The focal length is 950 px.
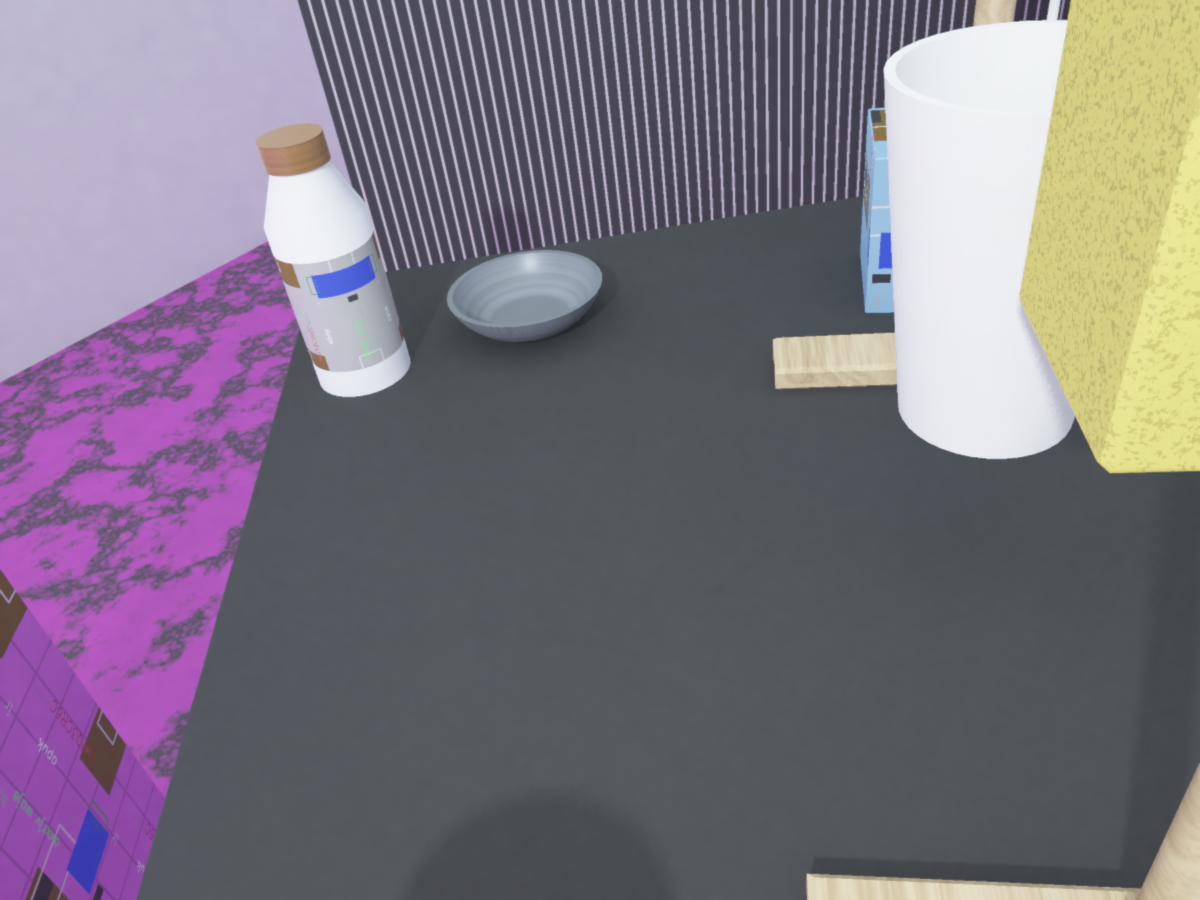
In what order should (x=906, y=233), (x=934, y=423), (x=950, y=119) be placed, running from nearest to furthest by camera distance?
(x=950, y=119) → (x=906, y=233) → (x=934, y=423)

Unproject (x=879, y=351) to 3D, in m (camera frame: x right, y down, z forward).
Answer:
(0.129, -0.045, 0.436)

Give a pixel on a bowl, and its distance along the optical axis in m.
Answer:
(525,294), 0.535 m

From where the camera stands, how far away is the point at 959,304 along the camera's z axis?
0.888 ft

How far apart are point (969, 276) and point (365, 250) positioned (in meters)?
0.286

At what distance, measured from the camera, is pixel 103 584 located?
5.582 ft

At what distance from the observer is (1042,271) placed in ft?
0.667

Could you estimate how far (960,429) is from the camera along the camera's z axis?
0.300 m

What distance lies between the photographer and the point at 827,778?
28.3 cm

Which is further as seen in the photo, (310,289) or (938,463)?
(310,289)

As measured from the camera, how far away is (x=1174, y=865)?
0.199 metres

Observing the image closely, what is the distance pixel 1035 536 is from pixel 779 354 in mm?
144

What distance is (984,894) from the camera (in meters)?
0.240

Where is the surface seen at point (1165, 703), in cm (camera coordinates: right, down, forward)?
(17.3, 7.8, 29.0)

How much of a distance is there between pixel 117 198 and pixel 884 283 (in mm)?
2471

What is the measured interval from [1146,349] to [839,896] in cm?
16.1

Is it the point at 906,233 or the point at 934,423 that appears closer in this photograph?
the point at 906,233

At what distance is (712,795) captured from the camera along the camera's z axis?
28.3 centimetres
